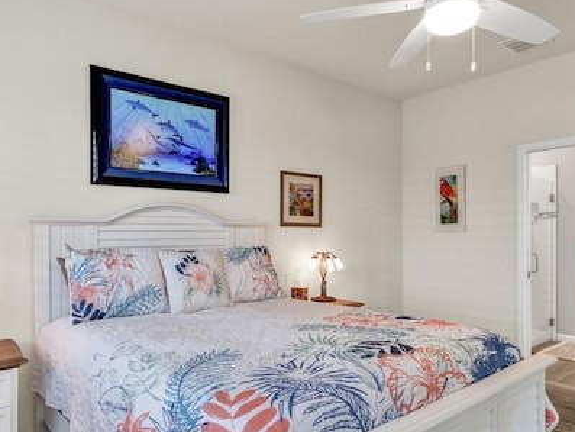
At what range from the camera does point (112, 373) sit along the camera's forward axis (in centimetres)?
172

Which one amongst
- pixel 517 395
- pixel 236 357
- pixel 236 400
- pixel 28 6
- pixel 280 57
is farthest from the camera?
pixel 280 57

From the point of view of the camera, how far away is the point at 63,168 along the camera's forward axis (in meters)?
2.85

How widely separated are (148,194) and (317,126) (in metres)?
1.88

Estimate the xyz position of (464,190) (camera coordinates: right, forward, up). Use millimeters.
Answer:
(1841, 4656, 255)

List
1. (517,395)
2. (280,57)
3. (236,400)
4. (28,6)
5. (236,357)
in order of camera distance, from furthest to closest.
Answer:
(280,57)
(28,6)
(517,395)
(236,357)
(236,400)

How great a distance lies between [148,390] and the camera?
1.49 m

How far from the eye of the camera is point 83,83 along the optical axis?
2959mm

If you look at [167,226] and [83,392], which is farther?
[167,226]

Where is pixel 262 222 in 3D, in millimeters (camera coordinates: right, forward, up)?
(-216, 3889, -65)

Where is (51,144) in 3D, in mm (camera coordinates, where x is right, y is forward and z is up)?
(-1472, 2807, 441)

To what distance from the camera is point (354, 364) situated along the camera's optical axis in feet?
5.04

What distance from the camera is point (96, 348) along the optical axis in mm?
1949

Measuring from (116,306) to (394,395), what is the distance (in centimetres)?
163

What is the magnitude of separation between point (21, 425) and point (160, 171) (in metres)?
1.83

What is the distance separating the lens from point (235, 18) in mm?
3285

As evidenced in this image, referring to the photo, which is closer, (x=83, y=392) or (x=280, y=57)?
(x=83, y=392)

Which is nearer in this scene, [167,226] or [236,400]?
[236,400]

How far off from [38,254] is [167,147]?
1148mm

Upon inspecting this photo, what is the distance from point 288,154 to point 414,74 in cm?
150

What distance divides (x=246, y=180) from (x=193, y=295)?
137 cm

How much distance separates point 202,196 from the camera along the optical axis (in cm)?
351

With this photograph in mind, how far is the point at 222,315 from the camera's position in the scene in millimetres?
2549
